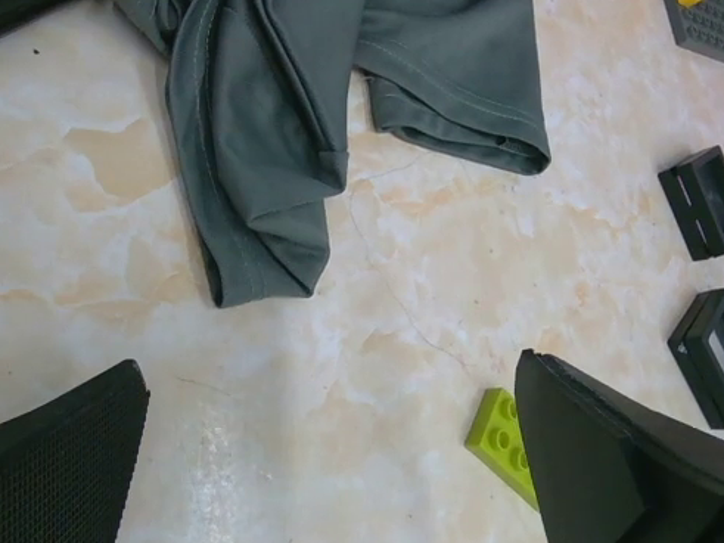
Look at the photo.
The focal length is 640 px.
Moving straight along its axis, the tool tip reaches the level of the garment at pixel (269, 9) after 15.0 cm.
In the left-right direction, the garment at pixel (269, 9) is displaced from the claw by 2.6 cm left.
